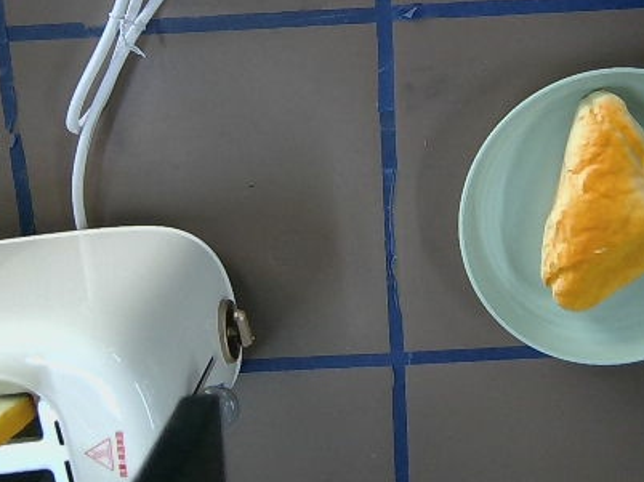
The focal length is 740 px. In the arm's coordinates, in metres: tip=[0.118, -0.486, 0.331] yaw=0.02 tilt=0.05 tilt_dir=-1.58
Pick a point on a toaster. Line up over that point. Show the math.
Toaster: at (104, 322)
Where the gripper would land: (407, 152)
Error right in the image ≈ -0.153 m
Error up in the image ≈ -0.060 m
Image right, in the arm's axes = (cos(yaw), sin(yaw)) = (cos(0.02), sin(0.02)) = (1.000, 0.020)
Image up, in the arm's axes = (-sin(yaw), cos(yaw)) = (-0.020, 1.000)
Move = error right * image right + error up * image up = -0.153 * (1.000, 0.020) + (-0.060) * (-0.020, 1.000) = (-0.152, -0.063) m
New position = tip + move = (0.118, -0.486) + (-0.152, -0.063) = (-0.034, -0.549) m
Distance to move = sqrt((-0.152)^2 + (-0.063)^2) = 0.165 m
Lined up already (within 0.02 m)? 0.165 >= 0.02, so no
